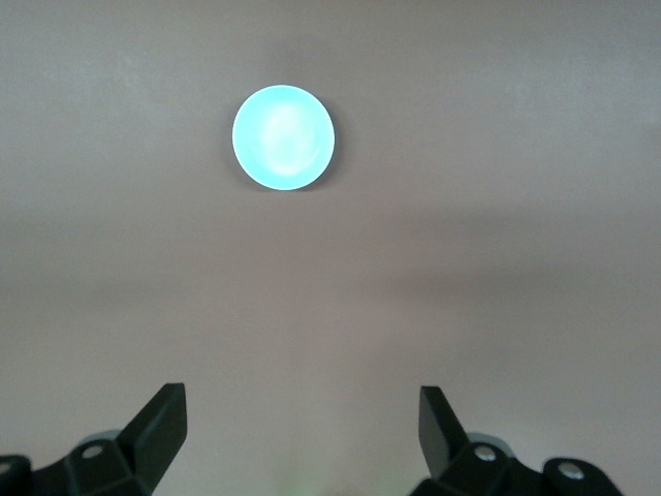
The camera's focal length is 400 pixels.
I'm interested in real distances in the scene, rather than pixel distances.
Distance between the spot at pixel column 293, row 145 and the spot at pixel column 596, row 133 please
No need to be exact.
0.40m
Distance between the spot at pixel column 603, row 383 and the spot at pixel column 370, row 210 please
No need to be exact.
0.47m
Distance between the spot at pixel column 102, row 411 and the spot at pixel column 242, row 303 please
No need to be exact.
0.29m
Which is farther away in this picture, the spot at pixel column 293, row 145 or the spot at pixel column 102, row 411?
The spot at pixel column 102, row 411
